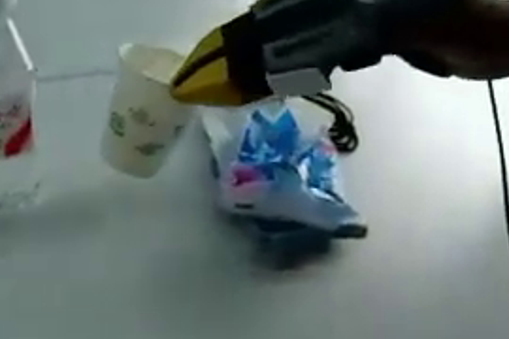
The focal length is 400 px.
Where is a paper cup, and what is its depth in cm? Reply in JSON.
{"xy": [146, 121], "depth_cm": 27.8}
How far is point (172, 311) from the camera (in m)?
0.268
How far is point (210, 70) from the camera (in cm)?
23.7
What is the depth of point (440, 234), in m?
0.382
